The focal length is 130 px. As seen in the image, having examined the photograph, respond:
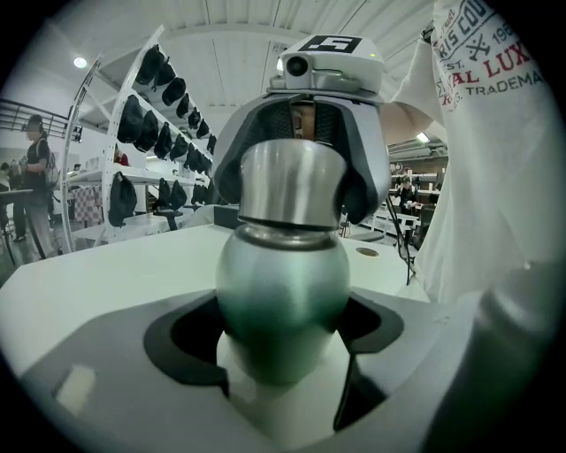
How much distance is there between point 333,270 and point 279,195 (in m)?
0.054

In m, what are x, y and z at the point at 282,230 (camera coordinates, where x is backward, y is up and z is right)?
(-0.071, -0.004, 0.002)

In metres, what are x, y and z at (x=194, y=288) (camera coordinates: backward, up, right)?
(-0.153, -0.089, -0.117)

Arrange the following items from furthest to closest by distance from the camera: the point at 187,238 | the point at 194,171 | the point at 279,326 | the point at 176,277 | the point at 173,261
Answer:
the point at 194,171 > the point at 187,238 > the point at 173,261 > the point at 176,277 > the point at 279,326

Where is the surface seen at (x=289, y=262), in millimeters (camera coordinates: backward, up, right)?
(-67, -20, 5)

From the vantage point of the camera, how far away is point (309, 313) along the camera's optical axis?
6.5 centimetres

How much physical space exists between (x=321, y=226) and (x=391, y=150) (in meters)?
5.419

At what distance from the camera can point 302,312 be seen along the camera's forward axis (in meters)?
0.064

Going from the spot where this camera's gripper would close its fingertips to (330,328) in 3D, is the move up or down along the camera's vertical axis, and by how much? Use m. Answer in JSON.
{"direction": "down", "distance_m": 0.020}

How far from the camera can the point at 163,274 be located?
167 mm

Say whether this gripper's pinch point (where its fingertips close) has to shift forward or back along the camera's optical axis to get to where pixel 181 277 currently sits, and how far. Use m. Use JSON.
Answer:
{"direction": "forward", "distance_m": 0.062}

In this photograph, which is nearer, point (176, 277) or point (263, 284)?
point (263, 284)

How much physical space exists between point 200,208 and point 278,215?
3.445 feet

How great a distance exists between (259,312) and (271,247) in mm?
38

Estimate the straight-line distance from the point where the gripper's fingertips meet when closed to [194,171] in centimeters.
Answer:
171.2

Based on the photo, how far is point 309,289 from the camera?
2.61 inches

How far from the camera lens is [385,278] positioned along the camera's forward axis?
0.190m

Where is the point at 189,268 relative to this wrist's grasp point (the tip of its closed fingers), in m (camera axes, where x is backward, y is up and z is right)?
(-0.089, -0.024, -0.164)

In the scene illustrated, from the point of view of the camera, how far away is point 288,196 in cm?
6.7

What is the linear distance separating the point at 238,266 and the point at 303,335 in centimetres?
5.8

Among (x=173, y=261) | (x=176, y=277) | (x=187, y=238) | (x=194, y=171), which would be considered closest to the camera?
(x=176, y=277)

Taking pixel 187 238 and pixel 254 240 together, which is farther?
pixel 187 238

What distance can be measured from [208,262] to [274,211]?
0.219 meters

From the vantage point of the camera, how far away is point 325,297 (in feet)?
0.226

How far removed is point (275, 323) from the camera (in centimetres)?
6.5

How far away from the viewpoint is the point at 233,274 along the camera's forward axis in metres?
0.074
